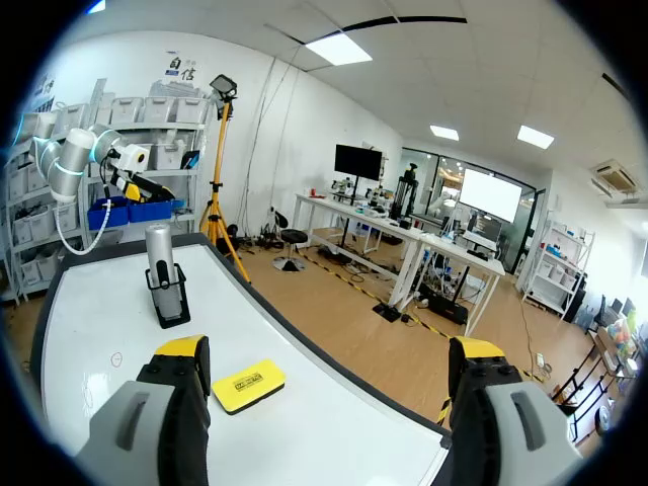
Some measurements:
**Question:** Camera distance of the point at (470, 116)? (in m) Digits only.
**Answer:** 2.48

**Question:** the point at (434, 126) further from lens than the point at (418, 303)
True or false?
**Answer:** true

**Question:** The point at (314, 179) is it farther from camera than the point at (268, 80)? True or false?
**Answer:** true

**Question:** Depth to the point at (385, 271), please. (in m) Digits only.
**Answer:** 2.28

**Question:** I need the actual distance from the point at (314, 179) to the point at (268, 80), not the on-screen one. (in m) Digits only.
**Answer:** 1.80

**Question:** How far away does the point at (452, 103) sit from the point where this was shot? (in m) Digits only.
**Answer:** 2.34

